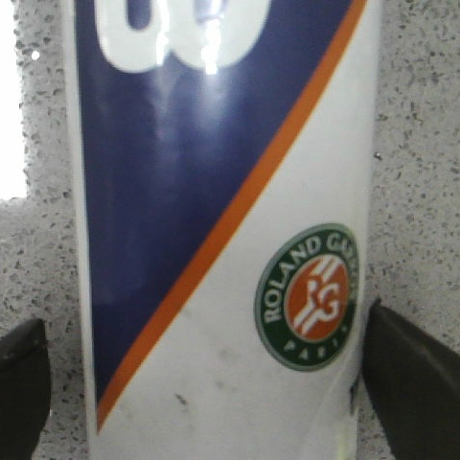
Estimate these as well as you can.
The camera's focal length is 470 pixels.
Where do I need to move, side to side and up and down, to be pointing at the can at pixel (x=221, y=114) (cm)?

right: 0.1 cm and up: 5.9 cm

